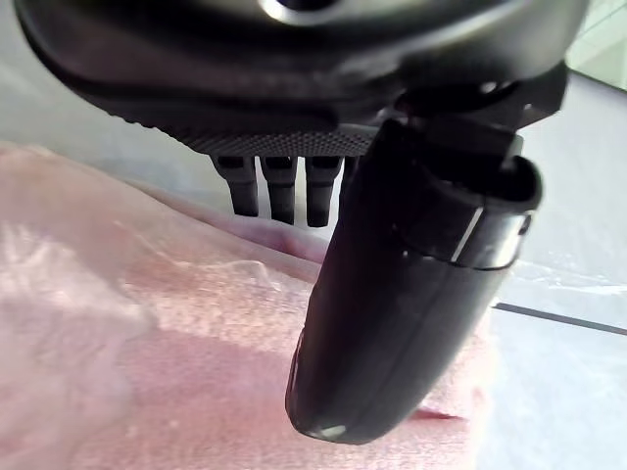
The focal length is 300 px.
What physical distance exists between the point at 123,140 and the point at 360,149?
8.72 inches

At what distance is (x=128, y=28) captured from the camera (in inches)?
1.48

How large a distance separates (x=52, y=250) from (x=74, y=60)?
0.525 ft

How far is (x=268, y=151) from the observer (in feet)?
0.29

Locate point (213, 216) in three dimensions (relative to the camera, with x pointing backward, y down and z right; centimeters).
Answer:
(-18.3, -1.9, -7.0)

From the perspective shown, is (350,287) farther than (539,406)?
No

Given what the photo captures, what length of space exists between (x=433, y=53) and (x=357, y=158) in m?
0.08

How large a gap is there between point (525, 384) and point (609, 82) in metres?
0.32

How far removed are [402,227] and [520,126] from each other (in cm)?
2.5

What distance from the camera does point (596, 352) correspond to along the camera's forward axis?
0.965ft

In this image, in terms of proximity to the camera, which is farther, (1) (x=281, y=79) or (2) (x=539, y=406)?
(2) (x=539, y=406)

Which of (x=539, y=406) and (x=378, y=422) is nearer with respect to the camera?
(x=378, y=422)

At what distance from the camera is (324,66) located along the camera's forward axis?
4.1 cm

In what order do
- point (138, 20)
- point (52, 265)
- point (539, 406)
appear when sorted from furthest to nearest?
point (539, 406), point (52, 265), point (138, 20)

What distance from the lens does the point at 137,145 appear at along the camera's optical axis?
0.738 ft

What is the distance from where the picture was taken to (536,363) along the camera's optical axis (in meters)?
0.28

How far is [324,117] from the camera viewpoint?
0.05 meters

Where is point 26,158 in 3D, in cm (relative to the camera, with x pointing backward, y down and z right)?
(-16.1, -4.9, -16.1)

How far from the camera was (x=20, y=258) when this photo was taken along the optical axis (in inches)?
6.16

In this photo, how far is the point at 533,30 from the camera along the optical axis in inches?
1.50

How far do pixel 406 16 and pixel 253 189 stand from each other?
12.3 centimetres

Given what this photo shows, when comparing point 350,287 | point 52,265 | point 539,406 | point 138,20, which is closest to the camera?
point 138,20

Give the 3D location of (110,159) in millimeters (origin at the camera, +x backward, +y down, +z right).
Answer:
(-220, -65, -158)
